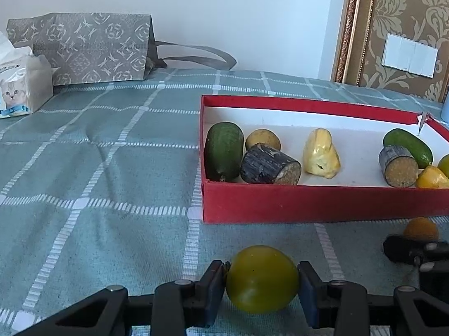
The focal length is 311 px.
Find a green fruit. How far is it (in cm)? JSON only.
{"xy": [262, 279], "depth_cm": 13.0}
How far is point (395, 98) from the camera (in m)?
0.63
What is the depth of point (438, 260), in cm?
14.8
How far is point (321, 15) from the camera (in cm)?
72.2
